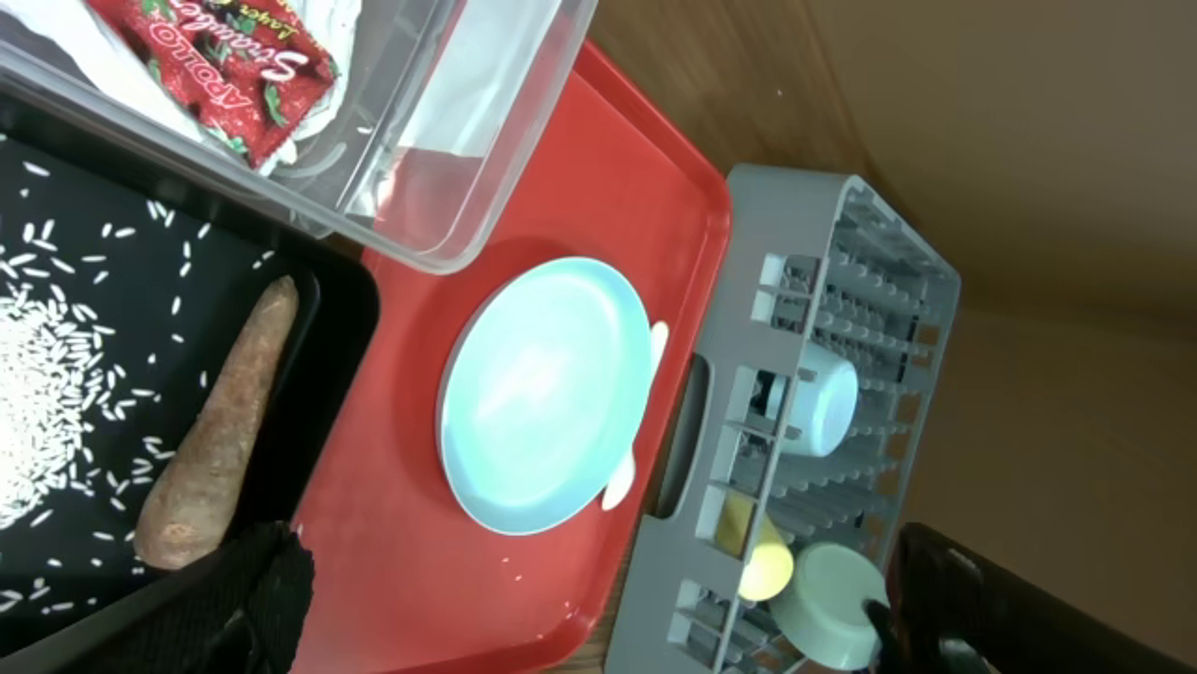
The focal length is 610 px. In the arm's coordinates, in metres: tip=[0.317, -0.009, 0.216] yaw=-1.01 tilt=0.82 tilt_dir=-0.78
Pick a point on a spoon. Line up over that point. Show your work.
Spoon: at (621, 480)
Where the gripper would land: (194, 306)
Offset right in the picture ≈ 0.271 m
Offset up in the picture ≈ -0.188 m
Picture right, in the arm's axes = (cos(yaw), sin(yaw)) = (cos(-1.01), sin(-1.01)) = (0.532, -0.847)
Picture up, in the arm's axes = (-sin(yaw), cos(yaw)) = (0.847, 0.532)
Move = offset right * picture right + offset up * picture up = 0.271 * (0.532, -0.847) + (-0.188) * (0.847, 0.532) = (-0.015, -0.330) m
Goal = tip + move = (0.317, -0.009) + (-0.015, -0.330) = (0.302, -0.339) m
Distance to move = sqrt((-0.015)^2 + (-0.330)^2) = 0.330 m
Already lined up (within 0.02 m)? 0.330 >= 0.02, so no
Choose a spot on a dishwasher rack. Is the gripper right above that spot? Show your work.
Dishwasher rack: at (805, 302)
Where the gripper would land: (194, 306)
Offset right in the picture ≈ 0.401 m
Offset up in the picture ≈ -0.048 m
Picture right, in the arm's axes = (cos(yaw), sin(yaw)) = (cos(-1.01), sin(-1.01)) = (0.532, -0.847)
Picture up, in the arm's axes = (-sin(yaw), cos(yaw)) = (0.847, 0.532)
Move = offset right * picture right + offset up * picture up = 0.401 * (0.532, -0.847) + (-0.048) * (0.847, 0.532) = (0.173, -0.365) m
Goal = tip + move = (0.317, -0.009) + (0.173, -0.365) = (0.490, -0.374) m
Distance to move = sqrt(0.173^2 + (-0.365)^2) = 0.404 m
Lined up (within 0.02 m)? 0.404 >= 0.02, so no
